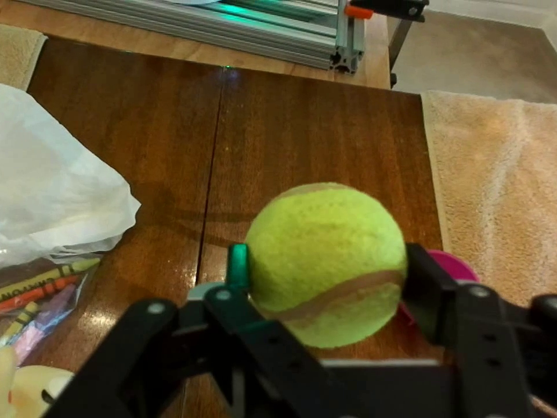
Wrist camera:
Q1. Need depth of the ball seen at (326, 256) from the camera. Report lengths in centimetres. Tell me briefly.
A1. Along the camera's viewing axis, the ball seen at (326, 256) is 13.8 cm out.

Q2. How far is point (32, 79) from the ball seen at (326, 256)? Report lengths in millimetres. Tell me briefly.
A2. The ball seen at (326, 256) lies at a distance from point (32, 79) of about 378 mm.

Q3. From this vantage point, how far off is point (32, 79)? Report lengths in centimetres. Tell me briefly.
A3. Measured from the camera, point (32, 79) is 38.8 cm away.

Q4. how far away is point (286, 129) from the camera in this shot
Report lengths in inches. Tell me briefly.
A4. From the viewpoint of this photo, point (286, 129) is 16.3 in away.

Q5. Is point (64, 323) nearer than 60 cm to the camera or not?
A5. yes

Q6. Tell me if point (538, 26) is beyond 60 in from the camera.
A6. yes

